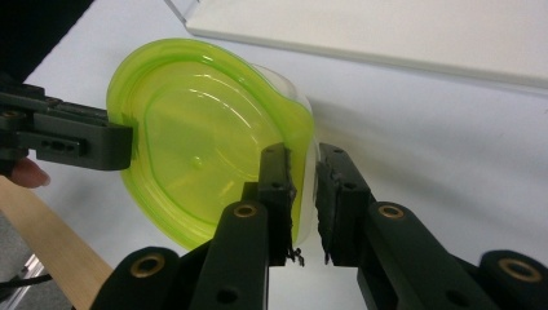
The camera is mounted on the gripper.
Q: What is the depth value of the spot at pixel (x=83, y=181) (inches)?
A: Close to 10.3 inches.
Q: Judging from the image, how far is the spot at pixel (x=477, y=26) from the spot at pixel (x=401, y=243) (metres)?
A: Estimated: 0.181 metres.
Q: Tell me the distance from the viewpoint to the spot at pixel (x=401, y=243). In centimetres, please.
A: Estimated at 6.0 centimetres.
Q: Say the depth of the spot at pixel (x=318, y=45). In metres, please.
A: Roughly 0.213 metres from the viewpoint.
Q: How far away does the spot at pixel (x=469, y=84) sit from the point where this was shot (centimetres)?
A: 17.4 centimetres or so.
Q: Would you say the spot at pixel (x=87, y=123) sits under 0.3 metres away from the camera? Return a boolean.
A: true
